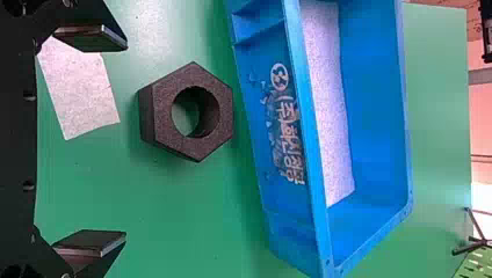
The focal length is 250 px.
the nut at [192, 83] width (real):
9.1 centimeters
